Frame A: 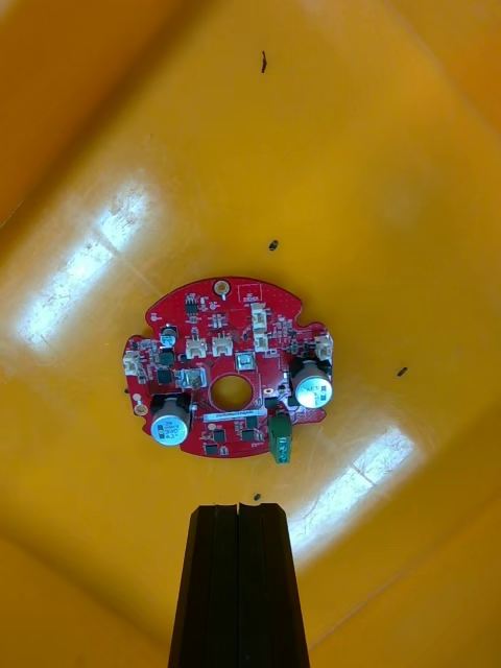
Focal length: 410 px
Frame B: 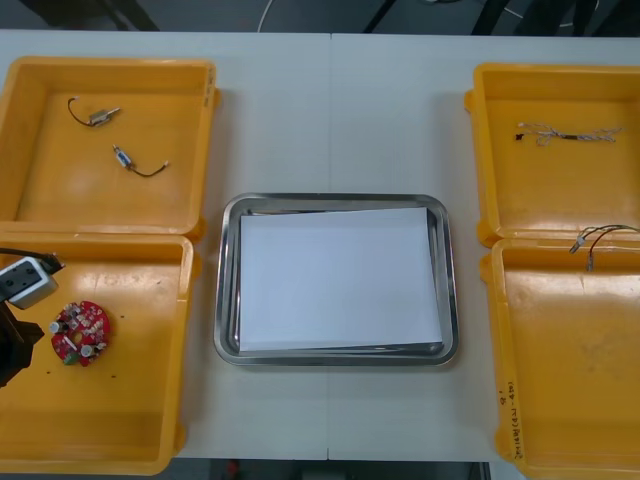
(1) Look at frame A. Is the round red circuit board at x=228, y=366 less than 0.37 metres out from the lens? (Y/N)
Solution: Y
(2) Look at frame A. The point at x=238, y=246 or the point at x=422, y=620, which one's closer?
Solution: the point at x=238, y=246
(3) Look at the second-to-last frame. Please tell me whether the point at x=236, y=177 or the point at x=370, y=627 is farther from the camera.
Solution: the point at x=370, y=627
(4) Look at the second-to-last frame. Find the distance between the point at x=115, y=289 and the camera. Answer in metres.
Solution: 0.180 metres
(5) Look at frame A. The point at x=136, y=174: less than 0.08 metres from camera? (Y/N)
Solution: N
